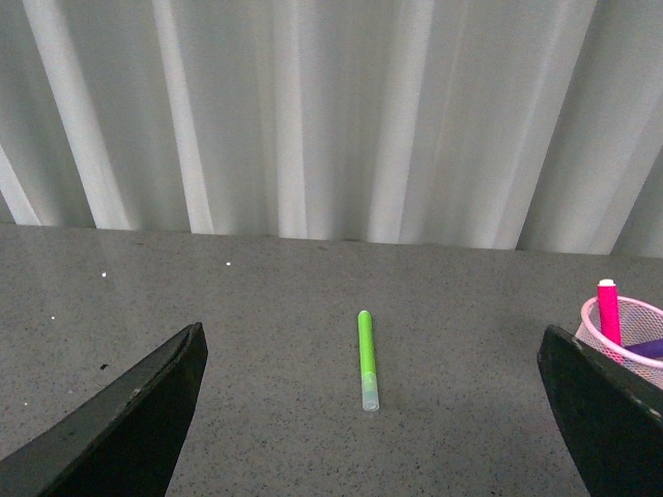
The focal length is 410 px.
Operator: how far is the pink pen at pixel column 608, row 308 off the gripper centerline, left or right, in m?
Robot: 0.238 to the right
Operator: How far away does the green pen at pixel column 367, row 354 sit from the point where this was shot, in m? Digits only.
Robot: 0.450
Operator: Compute the distance along the gripper's forward axis from the finger tips to the pink pen at pixel column 608, row 308. I need it in m. Digits only.
Robot: 0.214
